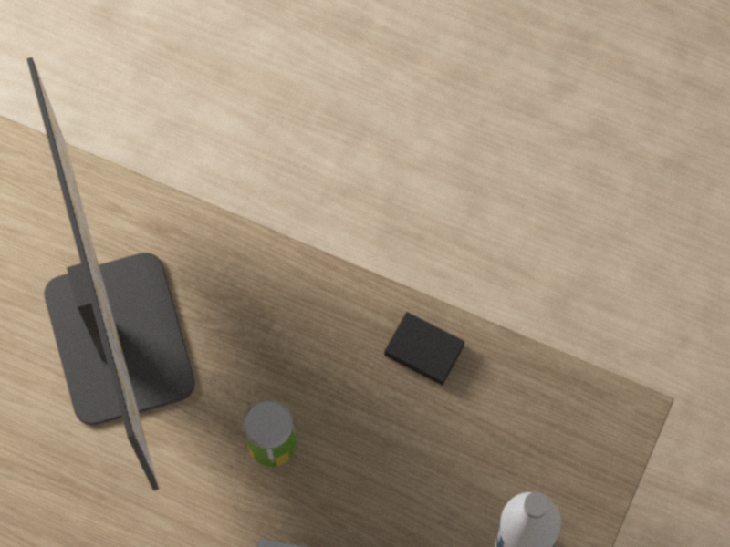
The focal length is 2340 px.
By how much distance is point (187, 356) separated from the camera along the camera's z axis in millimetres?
3219

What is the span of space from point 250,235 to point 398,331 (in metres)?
0.255

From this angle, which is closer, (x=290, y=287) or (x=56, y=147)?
(x=56, y=147)

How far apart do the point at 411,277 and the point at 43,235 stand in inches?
32.68

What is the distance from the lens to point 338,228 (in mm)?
3947

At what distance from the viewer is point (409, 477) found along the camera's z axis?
3176 millimetres

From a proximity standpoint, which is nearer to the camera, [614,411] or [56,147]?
[56,147]

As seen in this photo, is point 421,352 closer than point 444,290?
Yes

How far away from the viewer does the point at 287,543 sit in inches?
121.82

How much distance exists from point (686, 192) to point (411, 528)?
105.2 cm

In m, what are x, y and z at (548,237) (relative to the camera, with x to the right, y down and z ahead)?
(0.309, -0.061, 3.938)

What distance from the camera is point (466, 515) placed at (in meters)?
3.160

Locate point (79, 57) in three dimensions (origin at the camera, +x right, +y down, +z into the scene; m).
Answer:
(-0.492, -0.373, 4.043)

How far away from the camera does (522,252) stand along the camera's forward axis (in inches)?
154.75

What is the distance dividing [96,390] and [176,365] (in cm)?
11.5

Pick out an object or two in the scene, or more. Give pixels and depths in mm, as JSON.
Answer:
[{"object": "monitor", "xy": [132, 316], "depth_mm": 3236}, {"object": "can", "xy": [269, 432], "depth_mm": 3071}]

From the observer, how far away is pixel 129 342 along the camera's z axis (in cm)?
322.6

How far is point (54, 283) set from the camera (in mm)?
3252
